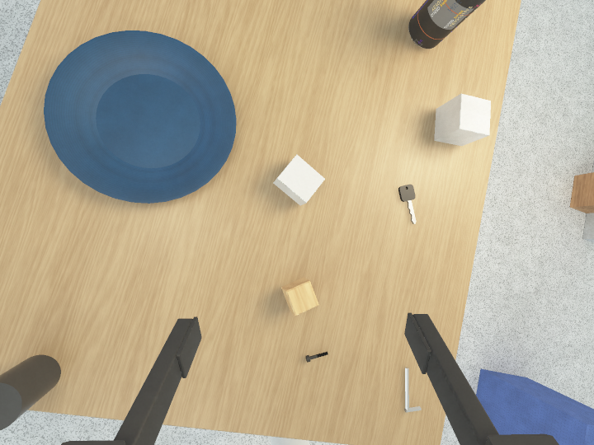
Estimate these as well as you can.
Looking through the camera, the bolt @ (315, 356) is about 351 millimeters away.
From the block @ (299, 180) to point (479, 106) it is 260 millimeters.
From the viewpoint of this photo, the hex key @ (407, 394) is 378 millimeters away.
